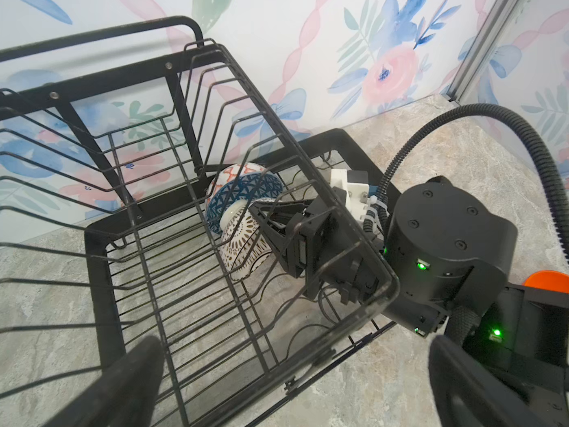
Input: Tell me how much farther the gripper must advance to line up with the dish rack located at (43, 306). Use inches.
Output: About 8.0 in.
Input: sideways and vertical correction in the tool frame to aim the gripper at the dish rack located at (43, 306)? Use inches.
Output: 13.0 in to the left / 7.8 in down.
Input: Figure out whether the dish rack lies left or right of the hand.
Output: Left.
